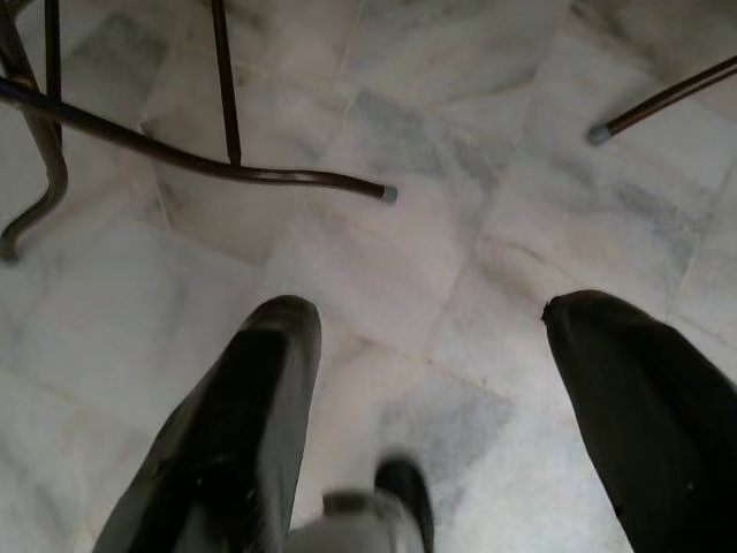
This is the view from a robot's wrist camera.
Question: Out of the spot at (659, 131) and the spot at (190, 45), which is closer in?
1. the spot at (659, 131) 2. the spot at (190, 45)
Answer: 1

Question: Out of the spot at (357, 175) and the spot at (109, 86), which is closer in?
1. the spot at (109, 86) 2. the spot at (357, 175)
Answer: 2

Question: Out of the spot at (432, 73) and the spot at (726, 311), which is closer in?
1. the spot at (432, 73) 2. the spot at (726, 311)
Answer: 2

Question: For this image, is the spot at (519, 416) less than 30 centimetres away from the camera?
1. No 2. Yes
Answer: 1

